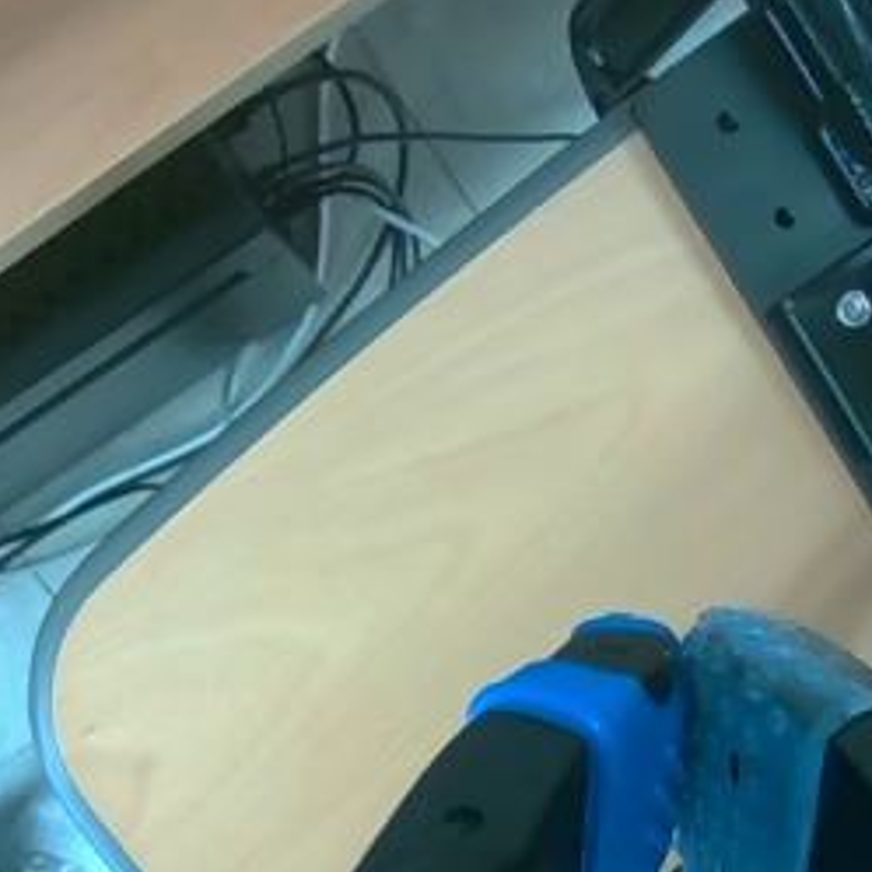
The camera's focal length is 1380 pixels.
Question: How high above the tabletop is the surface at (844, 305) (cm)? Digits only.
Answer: 1.6

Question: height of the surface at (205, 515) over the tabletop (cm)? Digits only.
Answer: 0.0

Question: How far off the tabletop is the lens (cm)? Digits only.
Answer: 39.9

